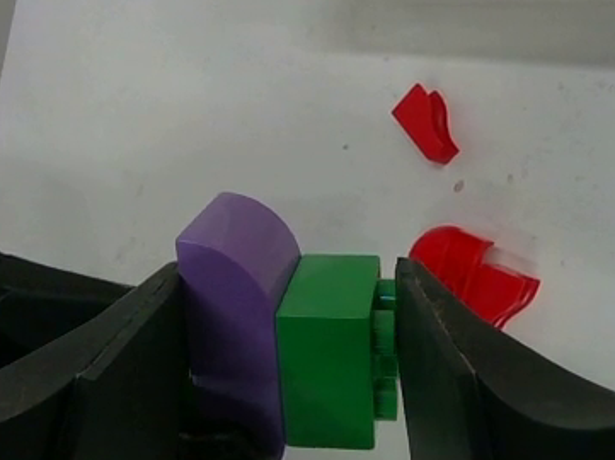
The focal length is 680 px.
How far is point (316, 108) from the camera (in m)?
0.365
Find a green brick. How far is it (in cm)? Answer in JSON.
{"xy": [333, 385], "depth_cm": 13.3}
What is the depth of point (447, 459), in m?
0.085
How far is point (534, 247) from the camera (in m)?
0.273
